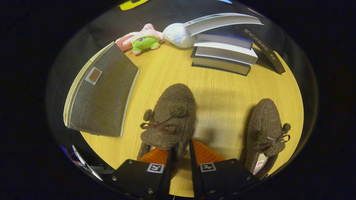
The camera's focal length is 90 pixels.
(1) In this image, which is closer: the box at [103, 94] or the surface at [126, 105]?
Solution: The box at [103, 94]
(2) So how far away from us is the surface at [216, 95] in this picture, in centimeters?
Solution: Roughly 20.1 centimeters
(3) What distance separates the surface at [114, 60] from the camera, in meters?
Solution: Roughly 0.185 meters
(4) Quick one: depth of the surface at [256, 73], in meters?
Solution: Roughly 0.199 meters
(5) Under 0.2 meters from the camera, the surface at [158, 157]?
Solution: Yes
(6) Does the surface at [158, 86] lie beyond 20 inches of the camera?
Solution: No
